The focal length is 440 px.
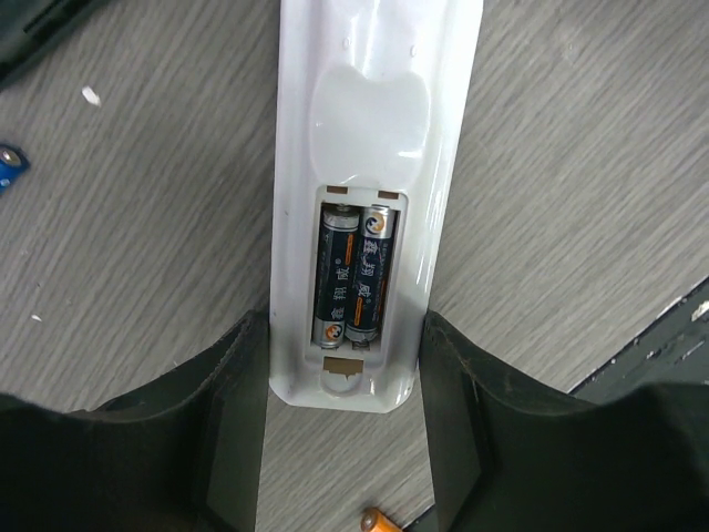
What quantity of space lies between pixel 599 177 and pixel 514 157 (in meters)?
0.03

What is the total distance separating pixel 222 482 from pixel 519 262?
109 millimetres

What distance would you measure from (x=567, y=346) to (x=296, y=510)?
0.431ft

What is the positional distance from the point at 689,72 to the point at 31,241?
0.21 m

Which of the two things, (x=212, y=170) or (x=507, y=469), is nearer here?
(x=507, y=469)

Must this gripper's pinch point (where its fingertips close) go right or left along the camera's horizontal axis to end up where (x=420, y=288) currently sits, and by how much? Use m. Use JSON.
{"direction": "right", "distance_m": 0.023}

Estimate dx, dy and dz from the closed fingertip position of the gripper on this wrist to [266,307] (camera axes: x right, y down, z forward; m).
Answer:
(-0.027, -0.005, 0.001)

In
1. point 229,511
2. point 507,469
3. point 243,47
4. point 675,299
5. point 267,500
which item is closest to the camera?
point 507,469

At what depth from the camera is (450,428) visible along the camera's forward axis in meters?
0.10

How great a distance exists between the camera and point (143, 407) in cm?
6.9

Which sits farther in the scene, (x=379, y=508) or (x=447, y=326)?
(x=379, y=508)

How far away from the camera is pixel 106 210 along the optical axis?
0.14 m

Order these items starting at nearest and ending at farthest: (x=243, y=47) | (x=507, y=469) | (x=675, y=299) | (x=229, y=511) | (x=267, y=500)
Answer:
1. (x=507, y=469)
2. (x=229, y=511)
3. (x=243, y=47)
4. (x=675, y=299)
5. (x=267, y=500)

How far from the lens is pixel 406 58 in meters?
0.10

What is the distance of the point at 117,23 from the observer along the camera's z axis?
117 mm

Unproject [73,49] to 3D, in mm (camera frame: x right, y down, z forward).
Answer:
(-78, -60, 119)

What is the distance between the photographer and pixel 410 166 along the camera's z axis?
0.12 metres

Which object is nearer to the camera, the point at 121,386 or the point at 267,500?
the point at 121,386

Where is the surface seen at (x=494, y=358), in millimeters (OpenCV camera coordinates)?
(32, 21, 100)

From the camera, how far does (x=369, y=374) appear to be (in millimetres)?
138

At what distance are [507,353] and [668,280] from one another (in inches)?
2.33

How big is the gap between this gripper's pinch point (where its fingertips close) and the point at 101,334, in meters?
0.09

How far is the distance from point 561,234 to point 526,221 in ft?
0.04

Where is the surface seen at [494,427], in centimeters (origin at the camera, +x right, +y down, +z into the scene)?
(2.3, 2.6, 7.1)

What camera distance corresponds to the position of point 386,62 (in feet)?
0.34

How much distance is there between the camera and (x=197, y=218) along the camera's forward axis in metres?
0.14

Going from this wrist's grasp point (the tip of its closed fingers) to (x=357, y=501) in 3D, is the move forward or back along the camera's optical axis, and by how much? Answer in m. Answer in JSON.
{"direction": "forward", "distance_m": 0.036}
